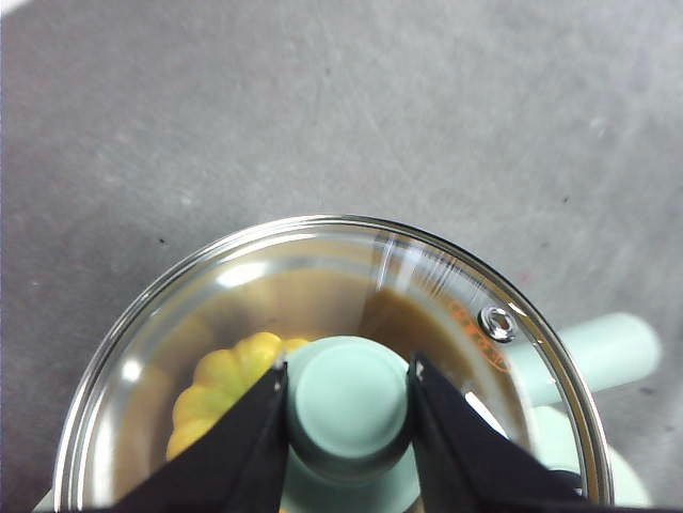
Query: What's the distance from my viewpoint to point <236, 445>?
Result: approx. 8cm
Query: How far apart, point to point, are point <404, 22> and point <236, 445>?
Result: approx. 50cm
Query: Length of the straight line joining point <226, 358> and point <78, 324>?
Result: approx. 21cm
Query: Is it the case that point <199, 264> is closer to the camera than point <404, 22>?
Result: yep
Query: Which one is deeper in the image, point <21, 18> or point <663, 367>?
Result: point <21, 18>
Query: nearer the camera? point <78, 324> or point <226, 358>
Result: point <226, 358>
